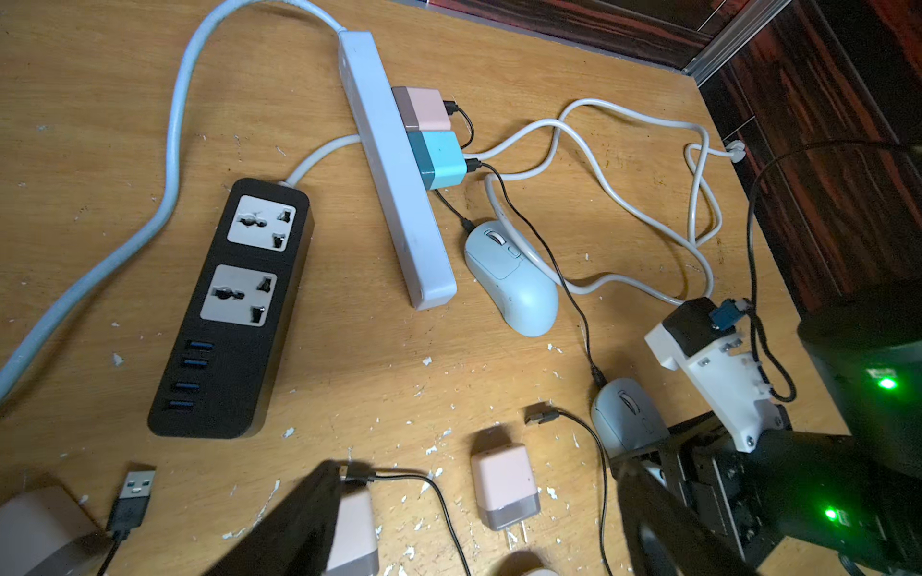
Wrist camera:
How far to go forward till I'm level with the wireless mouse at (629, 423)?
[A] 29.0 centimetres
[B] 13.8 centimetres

B

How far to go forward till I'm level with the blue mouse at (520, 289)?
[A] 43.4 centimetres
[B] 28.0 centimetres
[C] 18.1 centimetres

C

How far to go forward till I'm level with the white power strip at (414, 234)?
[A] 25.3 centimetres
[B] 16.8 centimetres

B

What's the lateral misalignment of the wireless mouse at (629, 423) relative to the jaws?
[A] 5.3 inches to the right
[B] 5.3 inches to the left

A

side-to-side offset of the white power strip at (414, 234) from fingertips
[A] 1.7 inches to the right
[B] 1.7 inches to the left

B

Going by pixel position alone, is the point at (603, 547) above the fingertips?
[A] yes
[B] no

B

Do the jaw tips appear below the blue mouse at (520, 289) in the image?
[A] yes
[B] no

A

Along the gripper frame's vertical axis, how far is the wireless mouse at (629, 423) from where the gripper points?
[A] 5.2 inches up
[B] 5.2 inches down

B

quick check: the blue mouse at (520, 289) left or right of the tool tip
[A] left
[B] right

B

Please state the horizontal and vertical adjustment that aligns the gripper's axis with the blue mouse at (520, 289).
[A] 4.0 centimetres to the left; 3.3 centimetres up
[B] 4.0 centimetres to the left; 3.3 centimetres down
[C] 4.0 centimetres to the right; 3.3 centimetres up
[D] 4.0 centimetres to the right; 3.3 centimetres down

D

